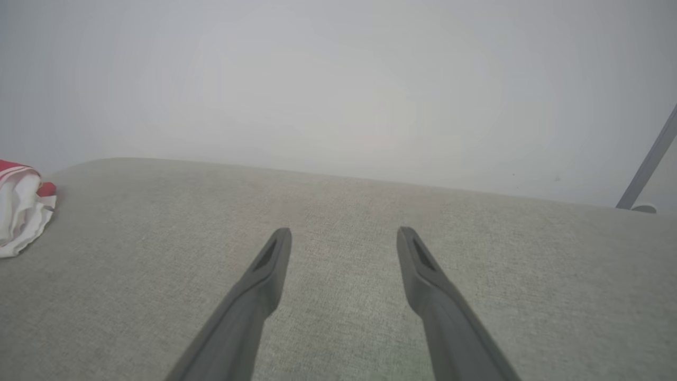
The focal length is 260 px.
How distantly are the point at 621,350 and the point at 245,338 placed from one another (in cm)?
20.4

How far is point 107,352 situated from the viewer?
0.516 ft

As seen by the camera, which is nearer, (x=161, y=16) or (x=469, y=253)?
(x=469, y=253)

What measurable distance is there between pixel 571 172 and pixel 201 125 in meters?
0.68

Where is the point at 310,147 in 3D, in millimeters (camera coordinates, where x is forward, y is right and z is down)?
(507, -52, -81)

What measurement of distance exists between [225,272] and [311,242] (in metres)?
0.07

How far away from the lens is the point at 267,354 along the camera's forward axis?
0.15 m

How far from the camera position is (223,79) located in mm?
485

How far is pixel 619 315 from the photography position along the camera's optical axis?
0.503ft

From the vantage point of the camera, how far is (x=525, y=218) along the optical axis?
246mm

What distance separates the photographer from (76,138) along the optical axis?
67.1 centimetres

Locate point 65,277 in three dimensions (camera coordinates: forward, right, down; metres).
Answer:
(0.210, -0.230, 0.074)

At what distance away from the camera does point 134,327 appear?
17.1cm

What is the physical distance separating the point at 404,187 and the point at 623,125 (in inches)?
13.30

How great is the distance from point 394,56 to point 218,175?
1.023ft

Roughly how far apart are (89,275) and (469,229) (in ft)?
1.09

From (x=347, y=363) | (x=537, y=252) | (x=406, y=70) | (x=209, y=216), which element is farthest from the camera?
(x=406, y=70)

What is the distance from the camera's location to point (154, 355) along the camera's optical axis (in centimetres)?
15.6

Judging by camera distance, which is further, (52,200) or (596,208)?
(52,200)

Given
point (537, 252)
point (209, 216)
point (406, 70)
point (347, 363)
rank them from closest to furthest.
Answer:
1. point (347, 363)
2. point (537, 252)
3. point (209, 216)
4. point (406, 70)

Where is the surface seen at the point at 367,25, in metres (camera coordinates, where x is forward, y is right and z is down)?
(0.378, 0.045, -0.240)

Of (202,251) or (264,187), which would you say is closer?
(202,251)

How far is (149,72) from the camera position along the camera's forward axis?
1.713ft
